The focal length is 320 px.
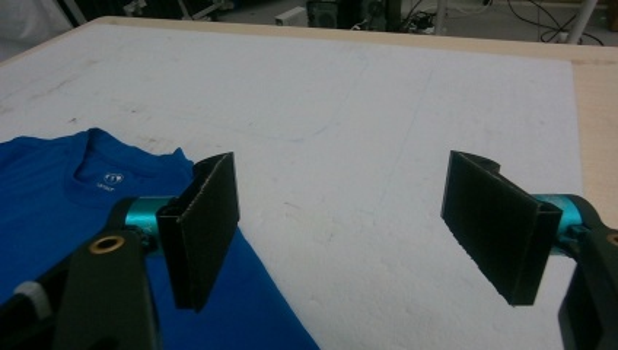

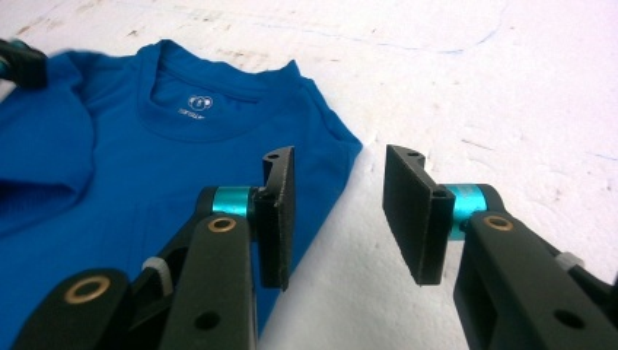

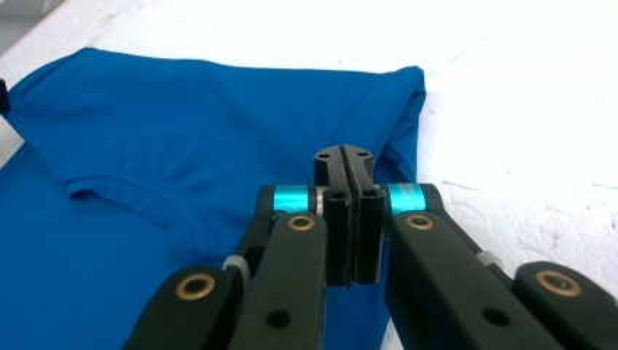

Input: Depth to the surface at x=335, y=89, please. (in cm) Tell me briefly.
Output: It's about 19.3 centimetres away.
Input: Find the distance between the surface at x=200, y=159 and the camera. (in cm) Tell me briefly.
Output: Looks like 19.9 centimetres.
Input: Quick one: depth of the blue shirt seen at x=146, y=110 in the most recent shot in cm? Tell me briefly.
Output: 24.3 centimetres or so.
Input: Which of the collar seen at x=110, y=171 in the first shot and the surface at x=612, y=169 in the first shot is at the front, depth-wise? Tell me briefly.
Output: Going with the surface at x=612, y=169 in the first shot.
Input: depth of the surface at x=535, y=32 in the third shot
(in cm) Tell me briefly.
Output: Depth: 17.3 centimetres.
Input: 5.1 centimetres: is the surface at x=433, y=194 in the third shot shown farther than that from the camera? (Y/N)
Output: Y.
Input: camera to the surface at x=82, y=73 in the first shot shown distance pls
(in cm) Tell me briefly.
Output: The surface at x=82, y=73 in the first shot shown sits about 46.5 centimetres away.
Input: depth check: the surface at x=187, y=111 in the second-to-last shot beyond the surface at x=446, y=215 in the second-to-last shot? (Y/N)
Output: Y.
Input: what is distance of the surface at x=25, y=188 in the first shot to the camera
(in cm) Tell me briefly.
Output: That's 28.6 centimetres.
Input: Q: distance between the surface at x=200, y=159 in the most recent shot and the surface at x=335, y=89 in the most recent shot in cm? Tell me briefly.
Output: Straight line: 9.5 centimetres.
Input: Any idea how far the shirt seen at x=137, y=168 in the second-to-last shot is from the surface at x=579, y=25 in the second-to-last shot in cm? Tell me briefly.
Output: That's roughly 27.8 centimetres.
